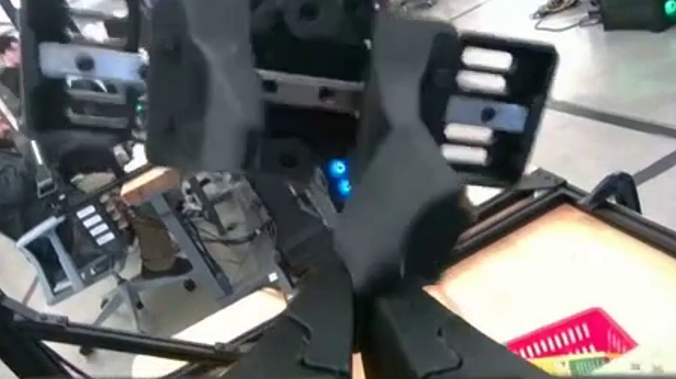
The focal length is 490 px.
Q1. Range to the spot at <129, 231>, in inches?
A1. 81 inches.

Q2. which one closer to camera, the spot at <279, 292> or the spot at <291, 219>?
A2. The spot at <291, 219>.

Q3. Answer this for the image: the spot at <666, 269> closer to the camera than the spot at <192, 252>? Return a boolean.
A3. True

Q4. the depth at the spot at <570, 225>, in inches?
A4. 27 inches.

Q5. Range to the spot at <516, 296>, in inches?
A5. 24 inches.

